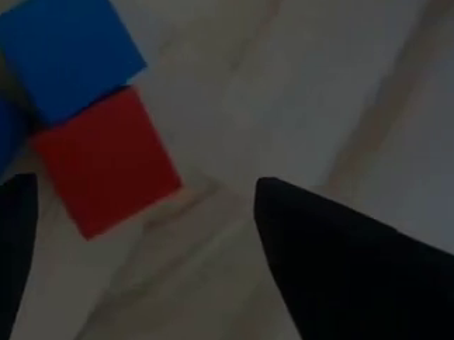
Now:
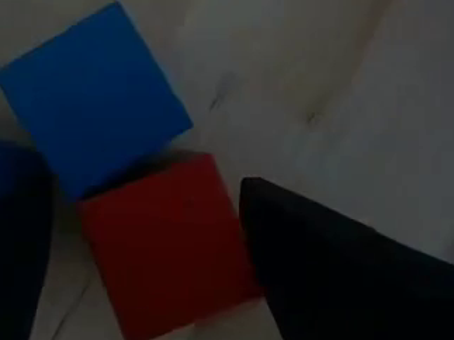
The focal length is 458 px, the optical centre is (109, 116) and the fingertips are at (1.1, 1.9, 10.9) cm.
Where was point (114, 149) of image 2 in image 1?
[86, 85]
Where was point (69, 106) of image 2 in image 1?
[51, 51]
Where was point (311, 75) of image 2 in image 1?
[237, 23]
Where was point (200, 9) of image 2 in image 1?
out of view
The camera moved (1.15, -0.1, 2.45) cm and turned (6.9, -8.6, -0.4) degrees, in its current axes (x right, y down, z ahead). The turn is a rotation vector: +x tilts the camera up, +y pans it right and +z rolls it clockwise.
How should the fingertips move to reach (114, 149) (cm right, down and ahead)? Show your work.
In image 1: (86, 85)
Lens distortion: small
Corrected for the turn = (86, 85) rotated by (-6.9, 8.6, 0.4) degrees = (155, 140)
Parallax in x = 155 - 114 = 41 px
Pixels from centre = 155 - 109 = 46 px
Depth = (focal length × move right - pixels from centre × move ahead) / parallax = (458 × 1.15 - 46 × 2.45) / 41 = (526.7 - 112.7) / 41 = 414 / 41 = 10.1 cm
Right of the camera = (x - centre x) × depth / focal length = (114 - 109) × 10.1 / 458 = 0.1 cm
Down from the camera = (y - centre y) × depth / focal length = (149 - 116) × 10.1 / 458 = 0.7 cm
From the fingertips = (right, down, depth) - fingertips = (0.1, 0.7, 10.1) - (1.1, 1.9, 10.9) = (-1.0, -1.2, -0.8) cm
Between the fingers? maybe
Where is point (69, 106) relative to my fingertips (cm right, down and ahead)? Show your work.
In image 1: (51, 51)
Lens distortion: small
Corrected for the turn = (51, 51) rotated by (-6.9, 8.6, 0.4) degrees = (121, 107)
Parallax in x = 121 - 69 = 52 px
Pixels from centre = 121 - 109 = 12 px
Depth = (focal length × move right - pixels from centre × move ahead) / parallax = (458 × 1.15 - 12 × 2.45) / 52 = (526.7 - 29.4) / 52 = 497.3 / 52 = 9.6 cm
Right of the camera = (x - centre x) × depth / focal length = (69 - 109) × 9.6 / 458 = -0.8 cm
Down from the camera = (y - centre y) × depth / focal length = (106 - 116) × 9.6 / 458 = -0.2 cm
From the fingertips = (right, down, depth) - fingertips = (-0.8, -0.2, 9.6) - (1.1, 1.9, 10.9) = (-1.9, -2.1, -1.3) cm
Between the fingers? no
